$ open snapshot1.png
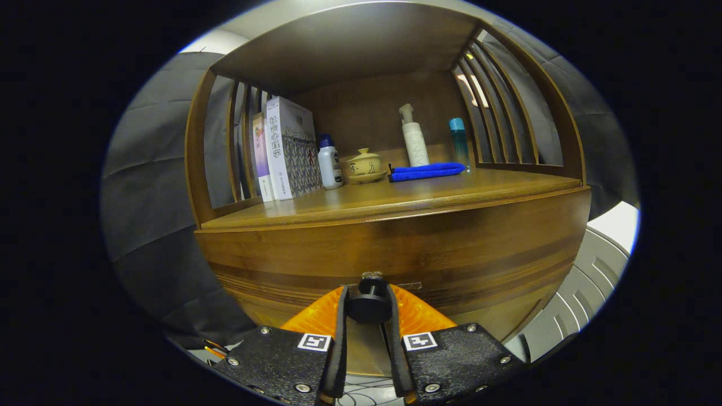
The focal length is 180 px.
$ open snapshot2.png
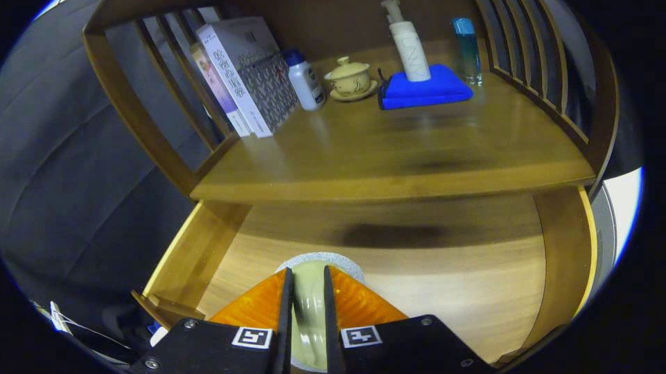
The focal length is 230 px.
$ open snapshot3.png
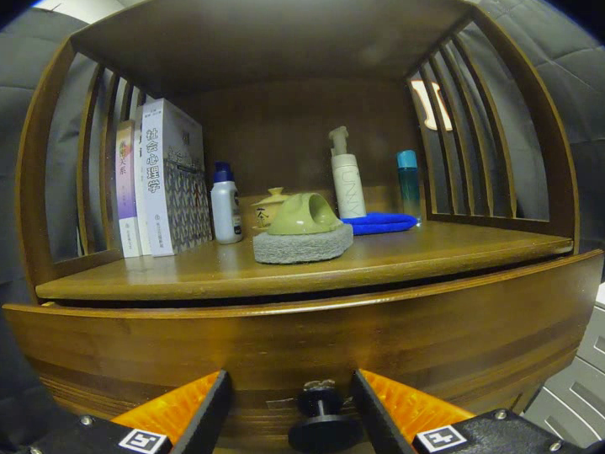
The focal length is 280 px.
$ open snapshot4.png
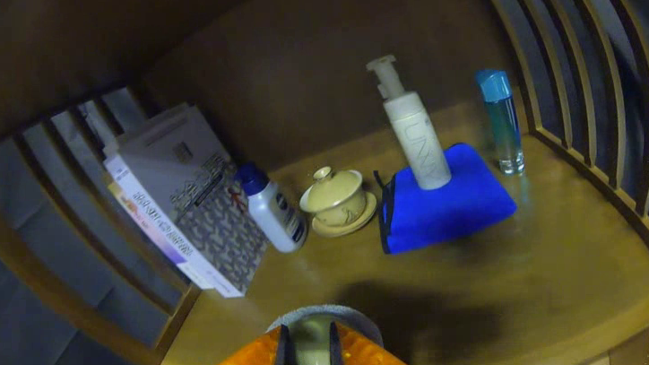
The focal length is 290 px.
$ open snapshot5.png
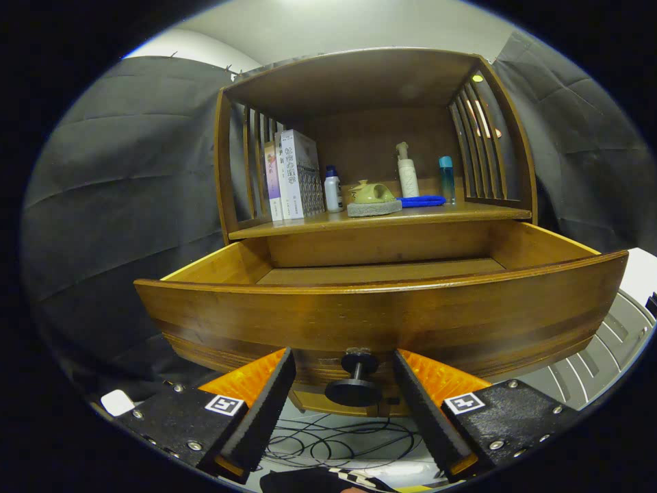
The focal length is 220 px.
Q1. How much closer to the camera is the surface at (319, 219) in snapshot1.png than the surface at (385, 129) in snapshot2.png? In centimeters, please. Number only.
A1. 11.7

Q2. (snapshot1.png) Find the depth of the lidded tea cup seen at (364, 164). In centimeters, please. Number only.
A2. 40.1

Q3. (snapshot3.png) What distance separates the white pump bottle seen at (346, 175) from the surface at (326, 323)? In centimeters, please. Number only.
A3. 38.3

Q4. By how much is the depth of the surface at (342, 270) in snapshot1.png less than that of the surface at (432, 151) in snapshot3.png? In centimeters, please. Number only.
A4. 34.3

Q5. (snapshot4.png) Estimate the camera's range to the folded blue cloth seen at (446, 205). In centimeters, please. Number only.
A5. 28.9

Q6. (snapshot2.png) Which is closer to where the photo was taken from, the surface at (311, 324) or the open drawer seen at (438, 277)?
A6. surface at (311, 324)

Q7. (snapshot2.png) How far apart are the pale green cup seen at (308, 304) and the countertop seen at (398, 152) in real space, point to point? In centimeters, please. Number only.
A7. 18.9

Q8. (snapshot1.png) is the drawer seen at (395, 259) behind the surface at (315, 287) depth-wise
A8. no

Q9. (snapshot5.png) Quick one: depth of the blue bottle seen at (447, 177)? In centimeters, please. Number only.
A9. 49.4

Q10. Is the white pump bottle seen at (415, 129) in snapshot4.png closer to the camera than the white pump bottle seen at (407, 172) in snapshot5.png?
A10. yes

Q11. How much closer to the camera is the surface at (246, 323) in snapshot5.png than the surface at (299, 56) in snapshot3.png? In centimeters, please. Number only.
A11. 26.7

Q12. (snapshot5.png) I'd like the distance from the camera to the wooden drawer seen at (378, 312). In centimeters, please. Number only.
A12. 12.8

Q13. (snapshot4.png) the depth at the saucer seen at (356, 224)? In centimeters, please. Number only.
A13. 33.8

